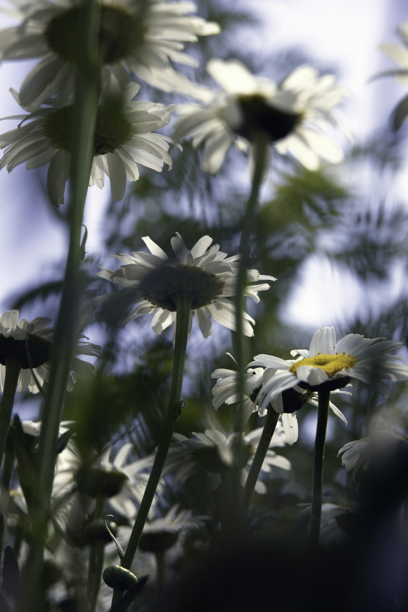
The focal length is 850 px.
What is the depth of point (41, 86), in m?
0.261
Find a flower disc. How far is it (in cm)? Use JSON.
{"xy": [111, 34], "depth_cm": 24.8}
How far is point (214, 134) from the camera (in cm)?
27.5
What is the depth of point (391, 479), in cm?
19.0
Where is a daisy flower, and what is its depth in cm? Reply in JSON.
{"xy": [180, 280], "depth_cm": 34.0}
